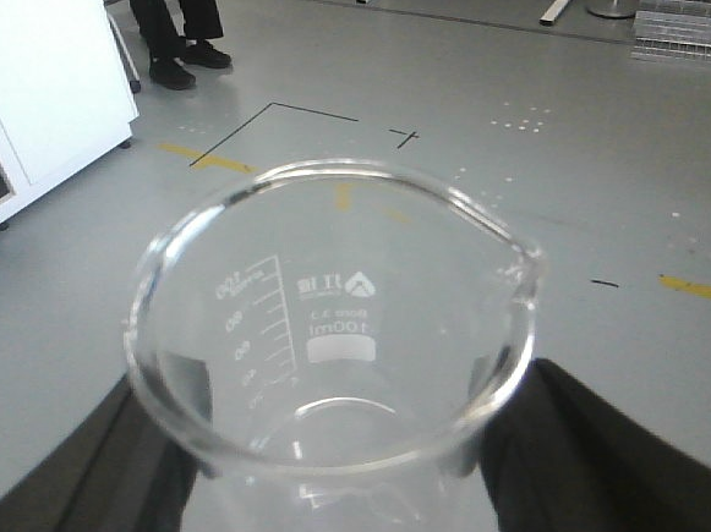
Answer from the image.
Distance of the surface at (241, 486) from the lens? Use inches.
Roughly 3.9 in from the viewpoint.
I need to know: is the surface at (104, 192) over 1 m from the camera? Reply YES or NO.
YES.
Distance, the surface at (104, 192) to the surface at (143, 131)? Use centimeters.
That's roughly 42.8 cm.
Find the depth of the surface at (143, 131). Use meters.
Approximately 2.409 m.
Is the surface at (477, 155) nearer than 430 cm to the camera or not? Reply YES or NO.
YES.
